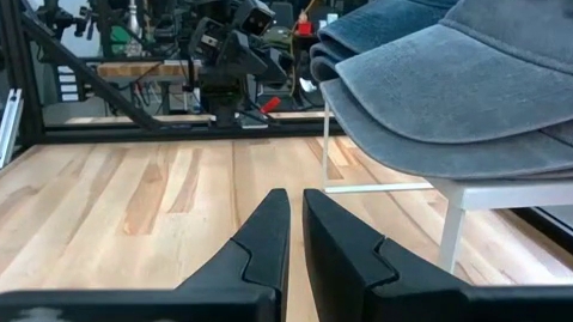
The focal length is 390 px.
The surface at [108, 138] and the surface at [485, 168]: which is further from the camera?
The surface at [108, 138] lies farther out.
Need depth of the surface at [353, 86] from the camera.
Close to 0.227 m.
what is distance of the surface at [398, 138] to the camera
Maybe 0.210 m.
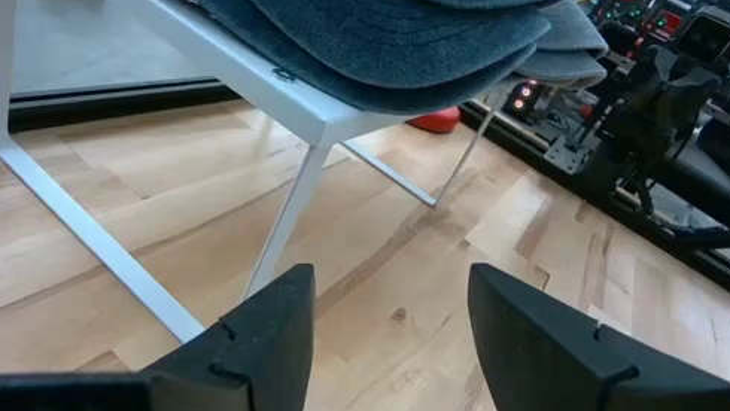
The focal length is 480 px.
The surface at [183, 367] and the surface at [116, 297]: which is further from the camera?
The surface at [116, 297] lies farther out.
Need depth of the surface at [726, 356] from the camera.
Close to 0.493 m.
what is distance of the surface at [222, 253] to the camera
Maybe 0.335 m.
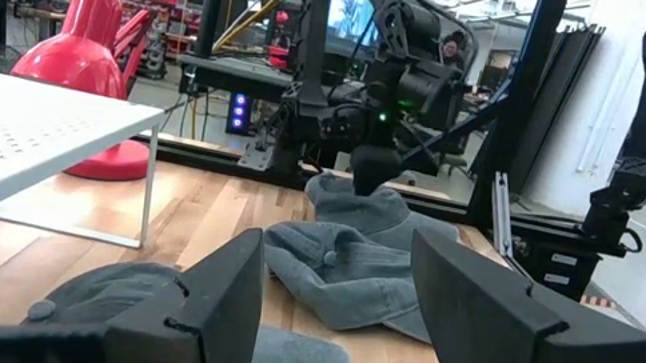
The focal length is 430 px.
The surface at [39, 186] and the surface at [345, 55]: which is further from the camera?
The surface at [345, 55] lies farther out.
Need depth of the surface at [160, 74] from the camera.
Close to 3.480 m.
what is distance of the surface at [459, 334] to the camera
Maybe 0.083 m.
